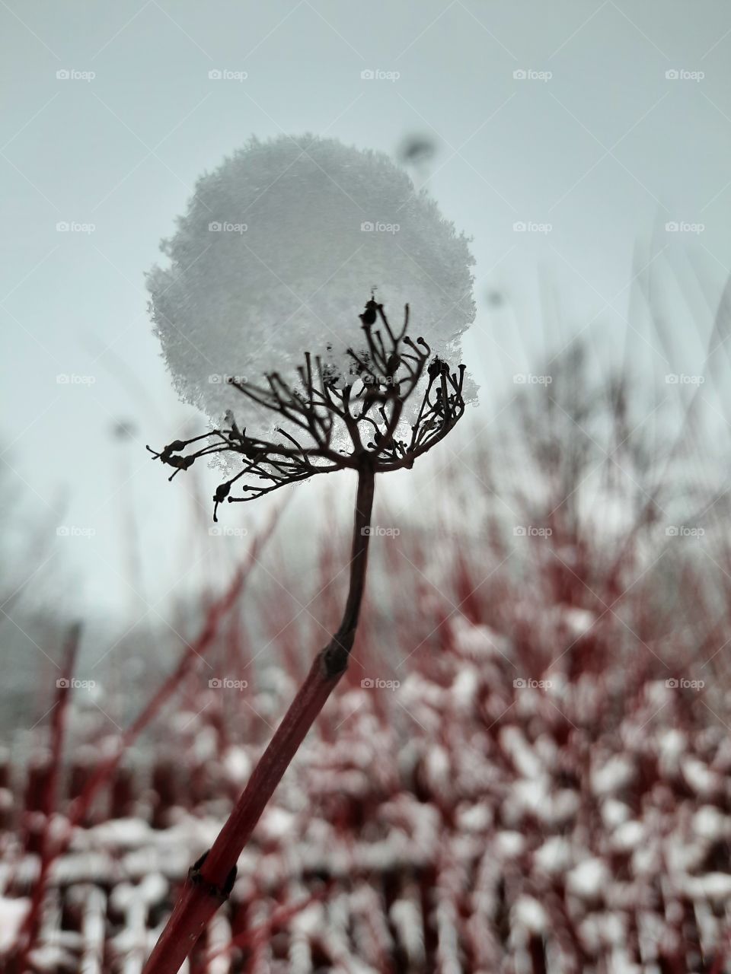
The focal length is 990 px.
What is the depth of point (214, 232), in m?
0.139
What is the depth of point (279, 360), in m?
0.129
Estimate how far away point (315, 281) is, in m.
0.131
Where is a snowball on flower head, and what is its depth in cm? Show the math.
Position in the image: (302, 270)
Edges: (153, 316), (448, 223)
Apparent size = √((448 - 153)² + (316 - 223)²) = 309 px
Actual size ≈ 4.3 cm
Distance from the camera = focal length × actual size / apparent size = 990 × 4.3 / 309 = 13.8 cm
